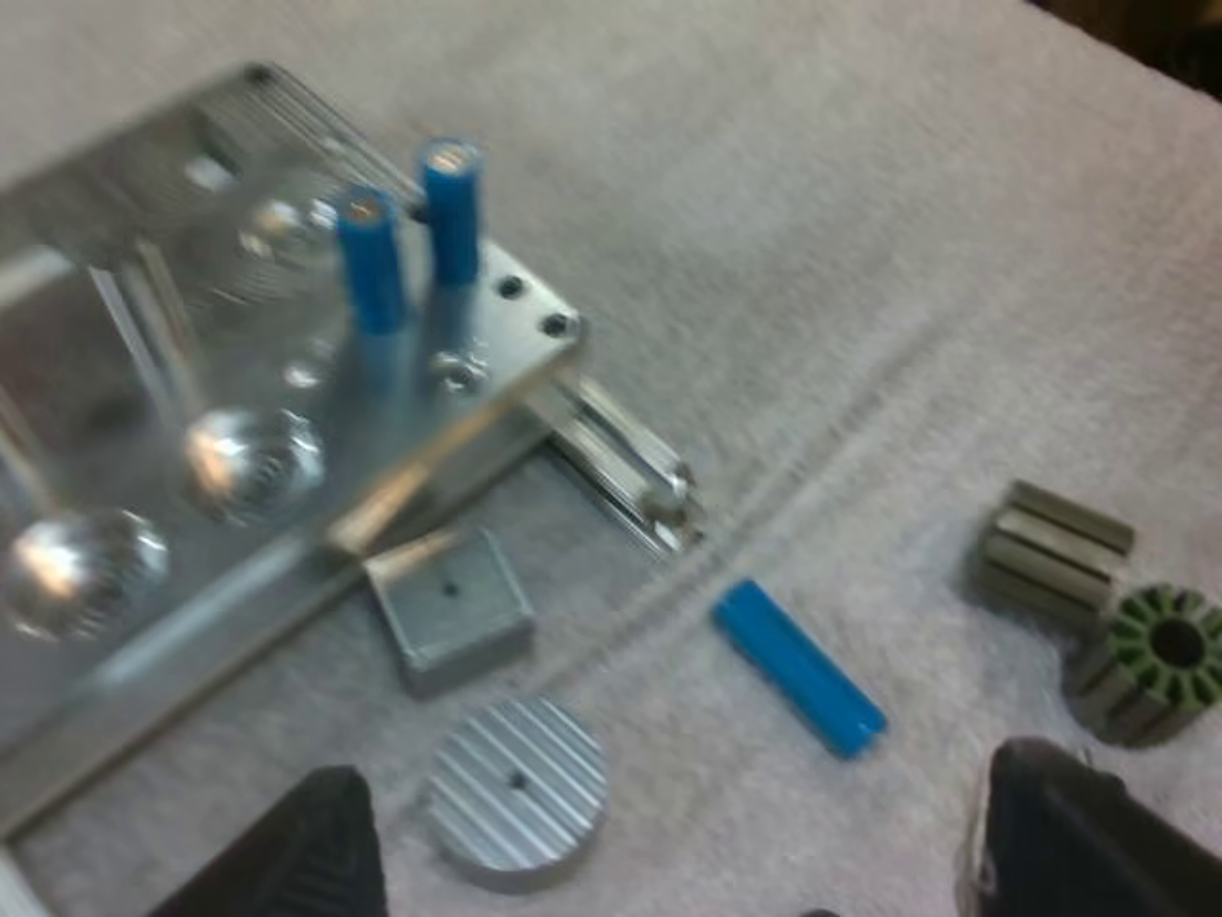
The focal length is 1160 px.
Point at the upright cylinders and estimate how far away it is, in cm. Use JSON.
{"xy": [375, 258], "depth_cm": 34.5}
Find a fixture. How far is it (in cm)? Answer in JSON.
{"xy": [191, 440], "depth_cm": 34.7}
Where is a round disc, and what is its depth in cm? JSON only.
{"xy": [518, 786], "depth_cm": 32.4}
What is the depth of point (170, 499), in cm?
33.6
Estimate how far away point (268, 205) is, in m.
0.399
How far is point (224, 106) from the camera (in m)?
0.425
